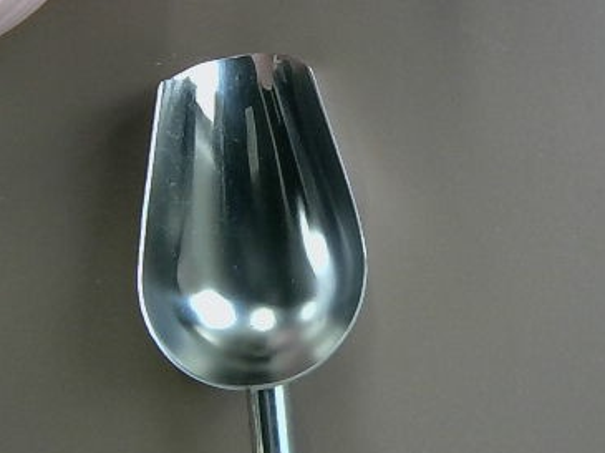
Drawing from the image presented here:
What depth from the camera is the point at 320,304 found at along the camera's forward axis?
1.105 feet

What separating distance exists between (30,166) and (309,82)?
0.144 m

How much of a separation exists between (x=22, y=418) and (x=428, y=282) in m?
0.206

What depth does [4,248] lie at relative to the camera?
38.6cm

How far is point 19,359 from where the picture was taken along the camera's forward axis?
391mm

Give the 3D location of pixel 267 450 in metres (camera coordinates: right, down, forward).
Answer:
(-0.014, 0.091, 0.328)

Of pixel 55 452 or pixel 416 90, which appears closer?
pixel 416 90

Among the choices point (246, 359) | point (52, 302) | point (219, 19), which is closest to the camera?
point (246, 359)

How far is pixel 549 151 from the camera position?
0.344 metres

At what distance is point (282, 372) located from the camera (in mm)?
326

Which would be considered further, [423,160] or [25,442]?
[25,442]

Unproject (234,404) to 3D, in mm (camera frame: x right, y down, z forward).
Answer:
(-31, 83, 378)

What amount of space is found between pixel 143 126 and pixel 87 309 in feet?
0.299

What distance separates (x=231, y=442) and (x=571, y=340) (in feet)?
0.549

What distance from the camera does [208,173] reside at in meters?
0.345

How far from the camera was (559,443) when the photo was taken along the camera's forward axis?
14.09 inches

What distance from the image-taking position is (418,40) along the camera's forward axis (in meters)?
0.347

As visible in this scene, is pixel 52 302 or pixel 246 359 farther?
pixel 52 302

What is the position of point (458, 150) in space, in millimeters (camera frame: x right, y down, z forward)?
(72, -35, 350)

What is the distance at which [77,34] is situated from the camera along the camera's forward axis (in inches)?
14.56

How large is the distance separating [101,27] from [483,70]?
18.1 cm

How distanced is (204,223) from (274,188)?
3.4cm

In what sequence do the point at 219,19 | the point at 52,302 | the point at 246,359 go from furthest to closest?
the point at 52,302 → the point at 219,19 → the point at 246,359
